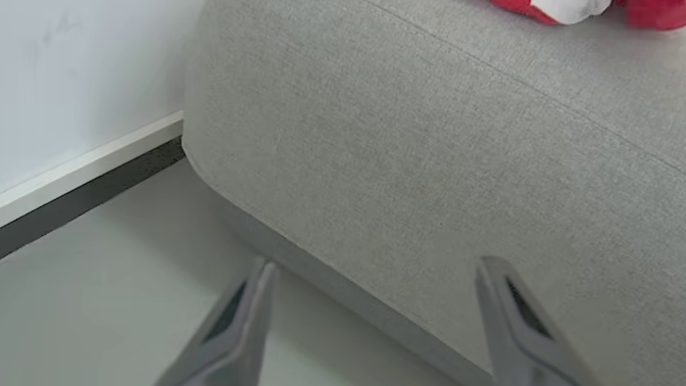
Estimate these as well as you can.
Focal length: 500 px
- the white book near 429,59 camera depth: Not found
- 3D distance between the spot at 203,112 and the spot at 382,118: 17.6 centimeters
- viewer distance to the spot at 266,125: 41.3 centimeters
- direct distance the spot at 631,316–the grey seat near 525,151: 13.3 centimeters
